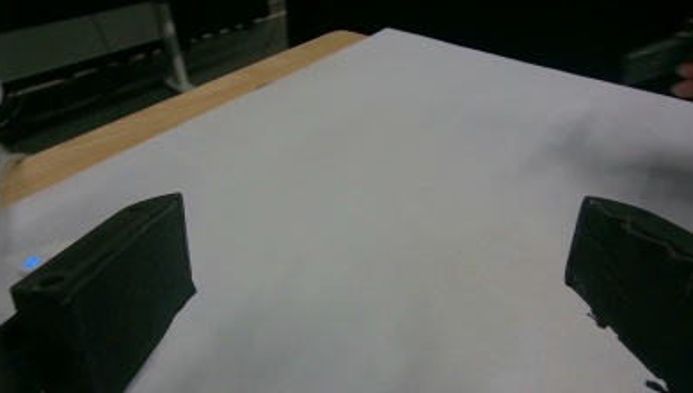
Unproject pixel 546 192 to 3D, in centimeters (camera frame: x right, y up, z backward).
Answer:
(16.8, 0.3, -32.6)

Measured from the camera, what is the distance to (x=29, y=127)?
4.772 ft

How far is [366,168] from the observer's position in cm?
34.7

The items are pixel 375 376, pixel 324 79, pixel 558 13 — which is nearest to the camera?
pixel 375 376

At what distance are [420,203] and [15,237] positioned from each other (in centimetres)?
30.2

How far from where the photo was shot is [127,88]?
171.5cm

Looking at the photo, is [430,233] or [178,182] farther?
[178,182]

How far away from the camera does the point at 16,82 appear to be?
4.899 feet

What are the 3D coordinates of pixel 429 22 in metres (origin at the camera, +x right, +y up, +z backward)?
(0.209, 0.442, -0.975)

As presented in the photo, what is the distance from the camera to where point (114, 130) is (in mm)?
419

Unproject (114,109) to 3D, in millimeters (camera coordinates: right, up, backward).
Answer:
(-963, 362, -1577)

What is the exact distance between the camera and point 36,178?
35.1 centimetres

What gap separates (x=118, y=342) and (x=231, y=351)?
163 millimetres

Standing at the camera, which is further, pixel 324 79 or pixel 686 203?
pixel 324 79

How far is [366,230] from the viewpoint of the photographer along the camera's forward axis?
0.946ft

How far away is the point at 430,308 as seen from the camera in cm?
23.9

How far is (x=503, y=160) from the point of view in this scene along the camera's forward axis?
360 mm

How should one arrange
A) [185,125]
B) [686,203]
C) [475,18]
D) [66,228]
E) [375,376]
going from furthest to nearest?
1. [475,18]
2. [185,125]
3. [686,203]
4. [66,228]
5. [375,376]

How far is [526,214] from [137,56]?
2.02 metres

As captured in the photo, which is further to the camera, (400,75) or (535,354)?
(400,75)

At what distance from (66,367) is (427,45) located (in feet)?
2.00

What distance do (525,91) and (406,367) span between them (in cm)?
39.2

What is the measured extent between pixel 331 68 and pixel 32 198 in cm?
35.5
